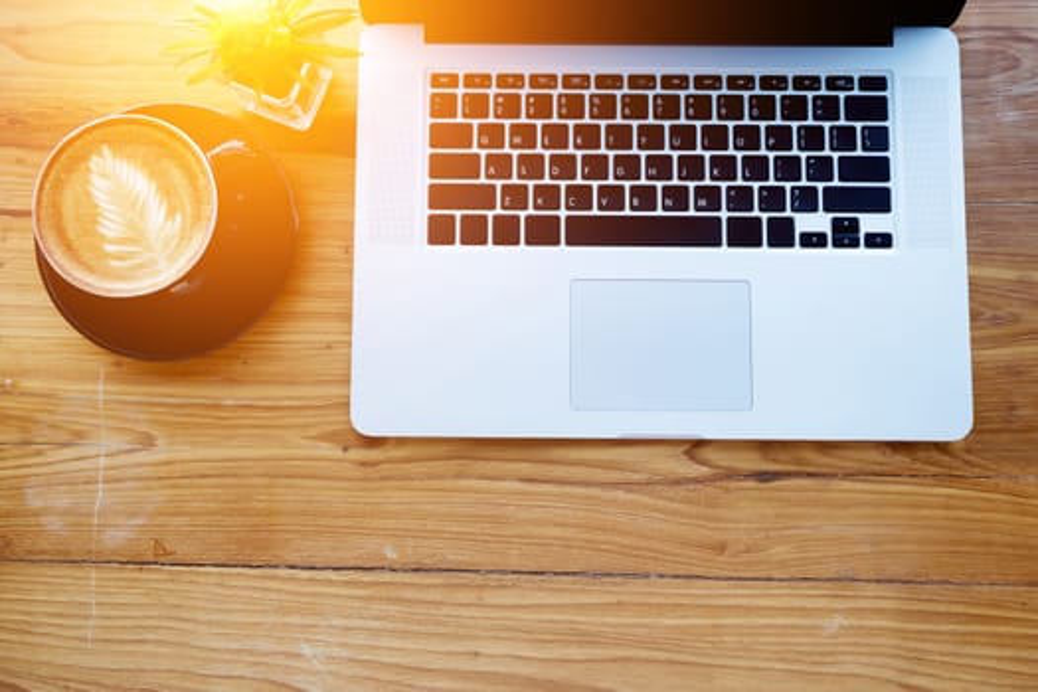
real length of the black key near [643, 230]: 0.09 meters
the coffee foam near [125, 206] measured width: 0.10 meters
the saucer near [222, 265] est. width: 0.14 meters
length estimate for the laptop keyboard near [661, 159]: 0.27 meters
